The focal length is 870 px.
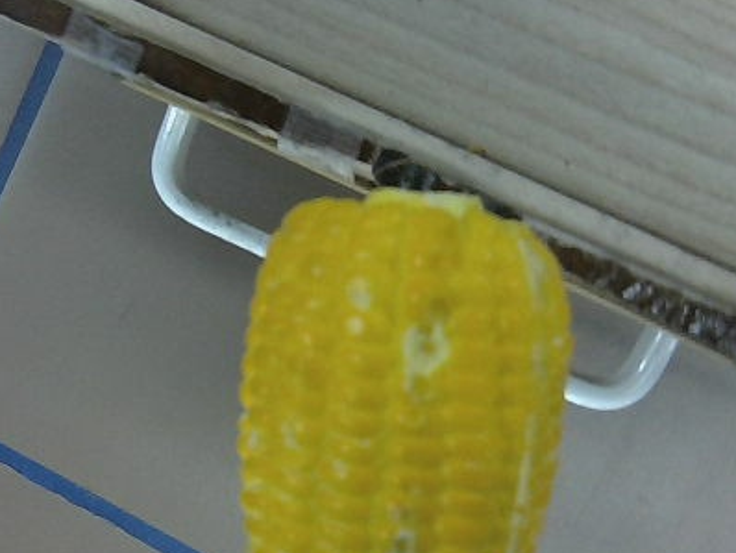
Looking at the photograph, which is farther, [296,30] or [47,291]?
[47,291]

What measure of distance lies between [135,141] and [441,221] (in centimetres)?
30.2

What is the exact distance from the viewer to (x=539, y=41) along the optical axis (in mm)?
276

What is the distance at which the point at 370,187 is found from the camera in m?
0.242

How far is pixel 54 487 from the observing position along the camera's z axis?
41.3cm

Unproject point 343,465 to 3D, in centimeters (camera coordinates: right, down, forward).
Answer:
(-0.3, 2.5, 11.6)

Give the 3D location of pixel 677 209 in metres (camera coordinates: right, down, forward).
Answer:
(0.098, -0.021, 0.281)

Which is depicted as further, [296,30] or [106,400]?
[106,400]

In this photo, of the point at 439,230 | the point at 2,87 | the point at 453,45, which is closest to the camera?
the point at 439,230

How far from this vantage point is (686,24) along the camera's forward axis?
274 millimetres

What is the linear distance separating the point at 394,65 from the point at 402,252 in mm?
173

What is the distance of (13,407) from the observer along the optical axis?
0.411 metres

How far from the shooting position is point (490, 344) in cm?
11.6

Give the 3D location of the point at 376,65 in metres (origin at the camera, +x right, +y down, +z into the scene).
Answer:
(0.002, -0.067, 0.278)

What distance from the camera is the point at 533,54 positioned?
0.277 metres

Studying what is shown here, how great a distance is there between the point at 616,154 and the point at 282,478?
195 millimetres

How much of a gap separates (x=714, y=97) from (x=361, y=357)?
0.675ft

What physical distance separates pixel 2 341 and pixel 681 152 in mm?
312

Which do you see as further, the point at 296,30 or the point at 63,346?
the point at 63,346

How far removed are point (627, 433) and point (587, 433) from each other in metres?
0.018

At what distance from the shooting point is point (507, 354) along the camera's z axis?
0.117 m

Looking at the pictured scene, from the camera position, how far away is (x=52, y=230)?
40.2cm

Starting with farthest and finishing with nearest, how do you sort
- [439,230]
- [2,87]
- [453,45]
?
[2,87] → [453,45] → [439,230]
